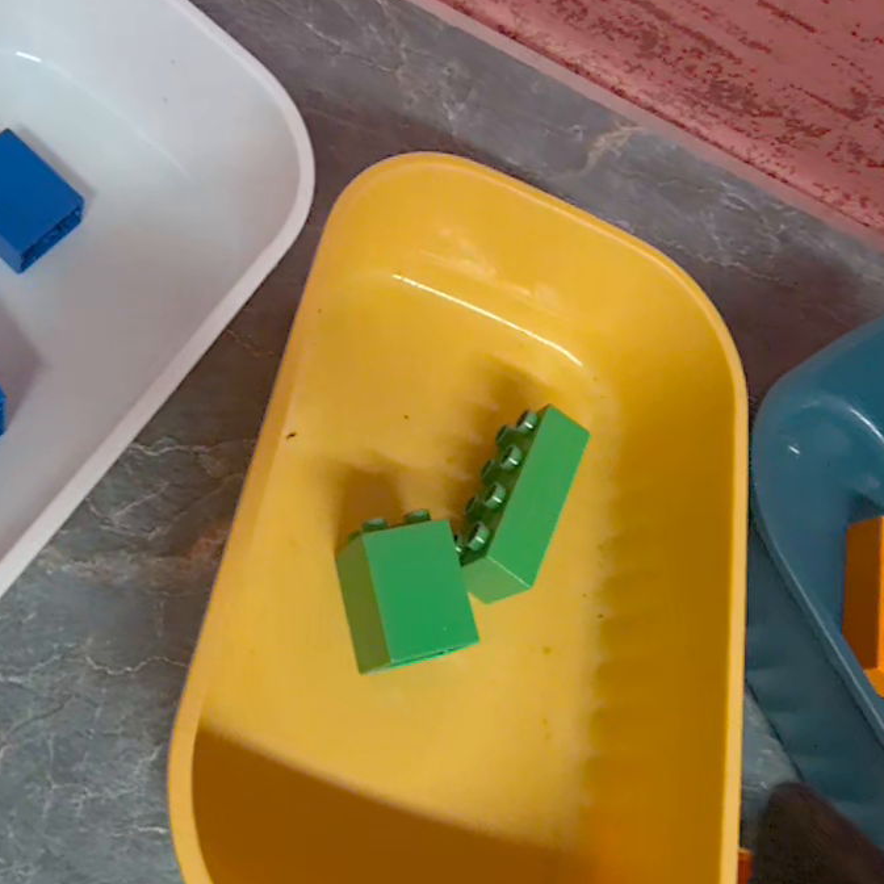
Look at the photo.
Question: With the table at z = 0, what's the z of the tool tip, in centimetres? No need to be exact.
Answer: I'd estimate 20 centimeters.

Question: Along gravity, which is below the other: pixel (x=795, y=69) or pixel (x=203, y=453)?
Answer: Pixel (x=203, y=453) is lower.

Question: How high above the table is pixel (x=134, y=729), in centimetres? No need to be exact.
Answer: It's 0 centimeters up.

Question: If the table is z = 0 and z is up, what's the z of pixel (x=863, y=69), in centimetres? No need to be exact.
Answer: Its height is 6 centimeters.

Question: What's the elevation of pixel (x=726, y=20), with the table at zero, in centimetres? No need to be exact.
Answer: It's 5 centimeters up.

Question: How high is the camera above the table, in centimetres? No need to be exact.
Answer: It's 30 centimeters up.

